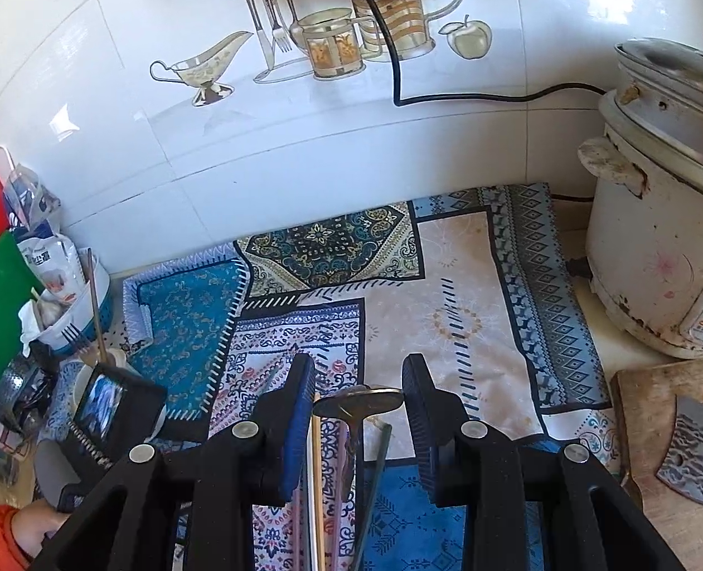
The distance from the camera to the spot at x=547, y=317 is 32.6 centimetres.
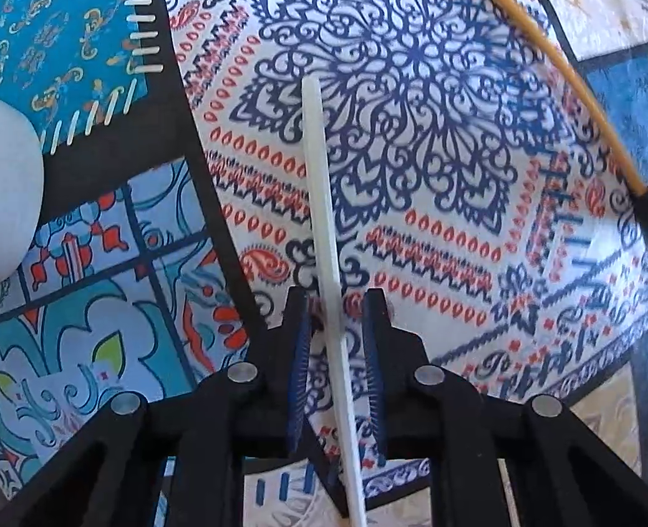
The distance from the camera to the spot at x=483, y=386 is 13.2 centimetres.
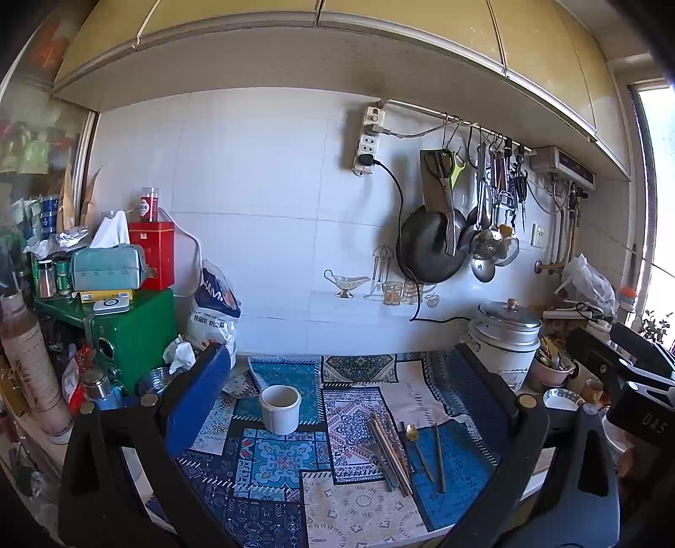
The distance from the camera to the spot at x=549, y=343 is 69.0 centimetres.
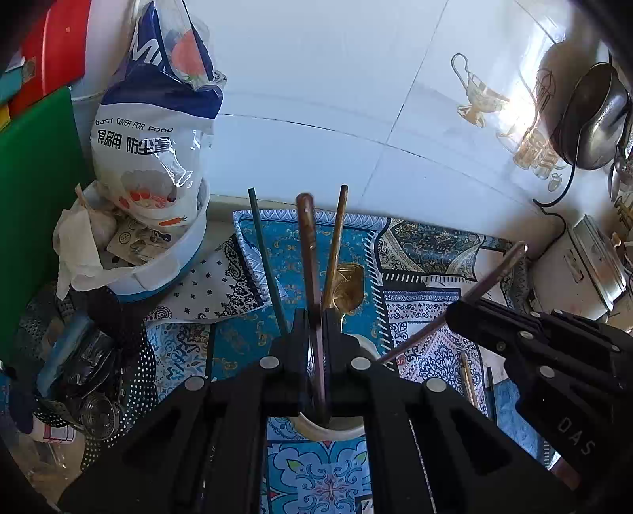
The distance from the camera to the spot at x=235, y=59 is 18.3 centimetres.
